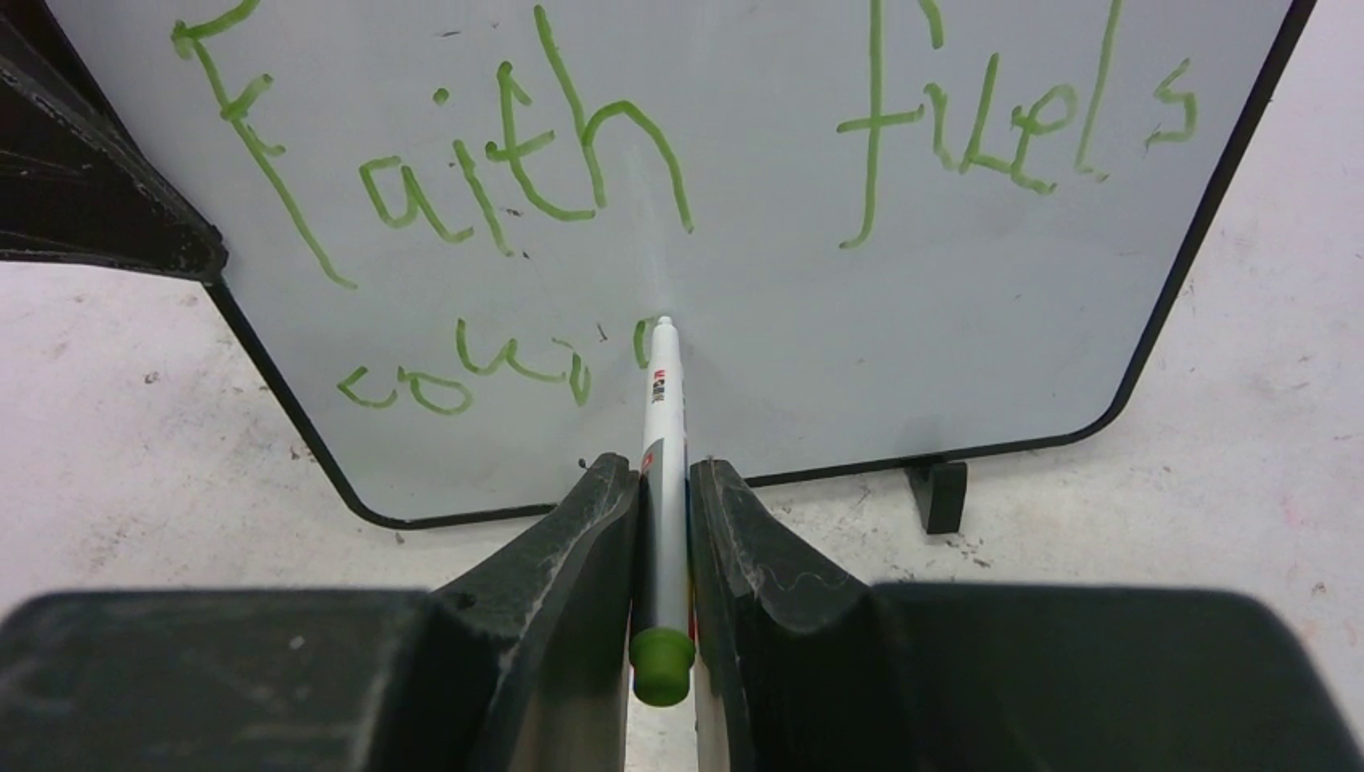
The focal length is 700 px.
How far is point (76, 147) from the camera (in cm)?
15.6
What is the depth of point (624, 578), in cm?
10.1
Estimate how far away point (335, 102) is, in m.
0.17
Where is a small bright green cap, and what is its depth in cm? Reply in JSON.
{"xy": [660, 647], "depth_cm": 9.6}
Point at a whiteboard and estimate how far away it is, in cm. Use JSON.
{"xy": [888, 184], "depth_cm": 19.3}
